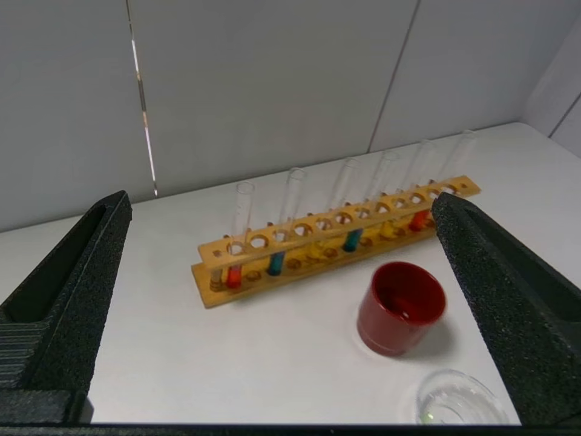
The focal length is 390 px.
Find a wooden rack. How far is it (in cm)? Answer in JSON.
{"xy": [311, 246], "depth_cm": 52.4}
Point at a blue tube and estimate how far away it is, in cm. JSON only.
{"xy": [352, 240], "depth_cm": 54.5}
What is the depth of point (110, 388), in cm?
42.9
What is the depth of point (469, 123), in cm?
80.6
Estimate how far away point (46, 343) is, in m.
0.071
